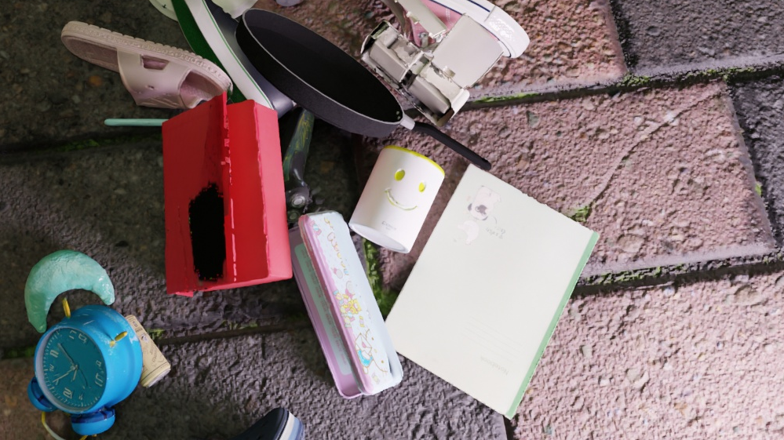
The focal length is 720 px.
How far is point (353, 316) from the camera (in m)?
0.800
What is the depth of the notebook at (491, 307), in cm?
87.5
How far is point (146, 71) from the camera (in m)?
0.876
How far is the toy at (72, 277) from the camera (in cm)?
86.9
